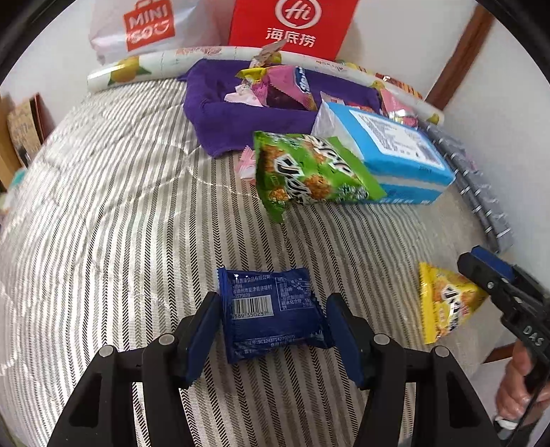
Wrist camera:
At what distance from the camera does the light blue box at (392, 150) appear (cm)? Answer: Around 15.9 cm.
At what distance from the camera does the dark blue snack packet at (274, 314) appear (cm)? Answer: Around 10.9 cm.
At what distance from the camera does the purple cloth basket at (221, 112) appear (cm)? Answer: Around 17.2 cm.
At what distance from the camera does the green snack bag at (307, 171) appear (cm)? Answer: Around 12.0 cm.
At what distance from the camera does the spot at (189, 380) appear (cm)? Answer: Around 5.7 cm.
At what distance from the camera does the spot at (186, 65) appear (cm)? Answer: Around 27.1 cm.
